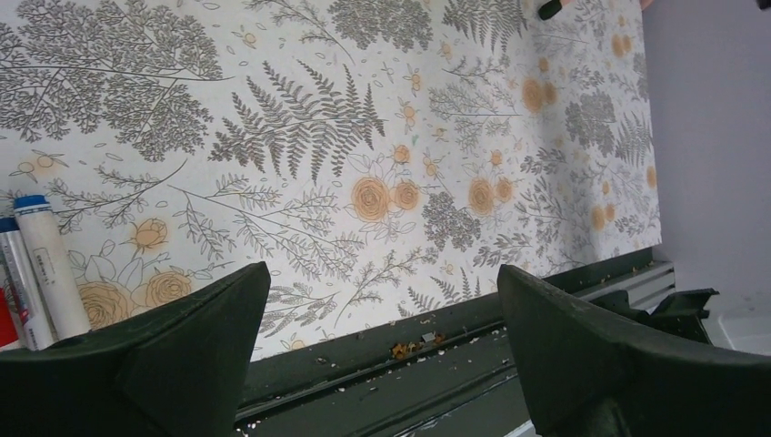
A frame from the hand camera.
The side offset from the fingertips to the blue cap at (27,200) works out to 192 millimetres left.
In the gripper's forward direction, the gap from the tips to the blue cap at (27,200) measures 61 millimetres.
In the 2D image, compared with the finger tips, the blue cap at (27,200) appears higher.
